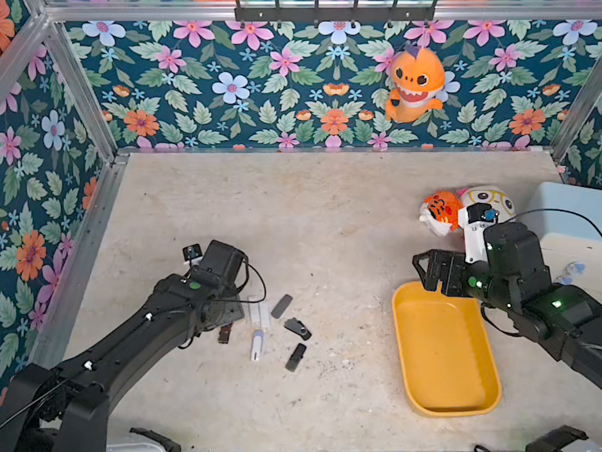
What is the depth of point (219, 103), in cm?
115.8
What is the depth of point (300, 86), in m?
1.12
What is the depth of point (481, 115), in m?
1.19
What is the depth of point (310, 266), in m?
1.01
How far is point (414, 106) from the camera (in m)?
1.05
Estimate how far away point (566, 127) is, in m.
1.18
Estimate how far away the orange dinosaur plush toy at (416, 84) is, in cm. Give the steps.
Endpoints: (390, 81), (443, 86)
Actual size ≈ 10.9 cm
Size in pixels = sqrt((443 - 390)^2 + (86 - 81)^2) = 53 px
Focal length ≈ 470 px
Depth = focal length * actual size / size in pixels = 470 * 10.9 / 53 = 96.7 cm
